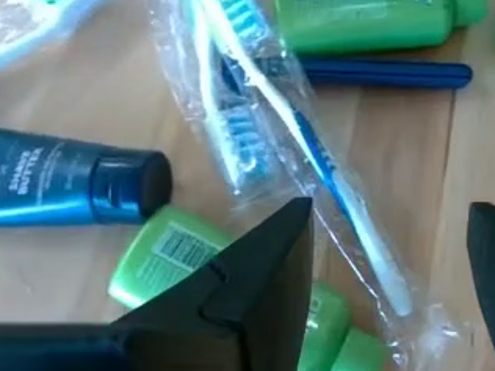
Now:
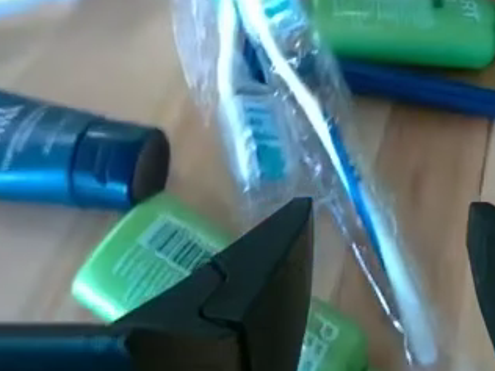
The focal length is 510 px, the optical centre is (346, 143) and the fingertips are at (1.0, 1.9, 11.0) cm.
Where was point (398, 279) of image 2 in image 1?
[373, 253]
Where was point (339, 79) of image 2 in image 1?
[304, 84]
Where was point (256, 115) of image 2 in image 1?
[238, 124]
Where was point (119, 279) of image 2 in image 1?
[144, 282]
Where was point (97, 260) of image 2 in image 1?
[125, 267]
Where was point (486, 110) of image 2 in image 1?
[446, 84]
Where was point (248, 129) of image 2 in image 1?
[233, 138]
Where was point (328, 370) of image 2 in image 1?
[316, 333]
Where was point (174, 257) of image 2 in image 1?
[183, 260]
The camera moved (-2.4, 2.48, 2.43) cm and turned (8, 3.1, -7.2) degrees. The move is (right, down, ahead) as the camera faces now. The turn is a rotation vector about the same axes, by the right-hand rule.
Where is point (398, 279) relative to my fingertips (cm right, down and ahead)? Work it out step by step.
In image 1: (373, 253)
Lens distortion: small
Corrected for the turn = (373, 253) rotated by (-8, -3.1, 7.2) degrees = (327, 331)
Shift in x = 327 - 398 = -71 px
Pixels from centre = 327 - 346 = -19 px
Depth = (focal length * move right - pixels from centre * move ahead) / shift = (510 * (-2.4) - (-19) * 2.43) / (-71) = (-1224 - (-46.17)) / (-71) = -1177.83 / (-71) = 16.6 cm
Right of the camera = (x - centre x) * depth / focal length = (398 - 346) * 16.6 / 510 = 1.7 cm
Down from the camera = (y - centre y) * depth / focal length = (279 - 143) * 16.6 / 510 = 4.4 cm
Offset = (right, down, depth) - fingertips = (1.7, 4.4, 16.6) - (1.0, 1.9, 11.0) = (0.7, 2.5, 5.6) cm
Between the fingers? no
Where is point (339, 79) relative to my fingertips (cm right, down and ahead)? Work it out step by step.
In image 1: (304, 84)
Lens distortion: small
Corrected for the turn = (304, 84) rotated by (-8, -3.1, 7.2) degrees = (280, 149)
Shift in y = 149 - 79 = 70 px
Pixels from centre = 149 - 143 = 6 px
Depth = (focal length * move down - pixels from centre * move ahead) / shift = (510 * 2.48 - 6 * 2.43) / 70 = (1264.8 - 14.58) / 70 = 1250.22 / 70 = 17.9 cm
Right of the camera = (x - centre x) * depth / focal length = (339 - 346) * 17.9 / 510 = -0.2 cm
Down from the camera = (y - centre y) * depth / focal length = (79 - 143) * 17.9 / 510 = -2.2 cm
Offset = (right, down, depth) - fingertips = (-0.2, -2.2, 17.9) - (1.0, 1.9, 11.0) = (-1.2, -4.1, 6.9) cm
Between the fingers? no
